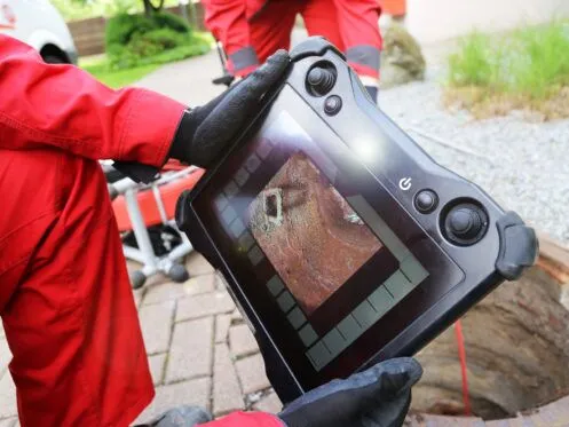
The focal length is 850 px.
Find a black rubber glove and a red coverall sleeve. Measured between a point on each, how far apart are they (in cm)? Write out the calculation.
Black rubber glove: pixel (226, 115), depth ≈ 104.6 cm
Red coverall sleeve: pixel (246, 420), depth ≈ 95.8 cm
Gap across the image ≈ 35.6 cm
Depth gap = 104.6 - 95.8 = 8.8 cm
Total distance = √(gap across the image² + depth gap²) = √(35.6² + 8.8²) = 36.7 cm
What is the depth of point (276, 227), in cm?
102.4
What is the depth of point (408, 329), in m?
0.91
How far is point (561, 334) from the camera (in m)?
1.37
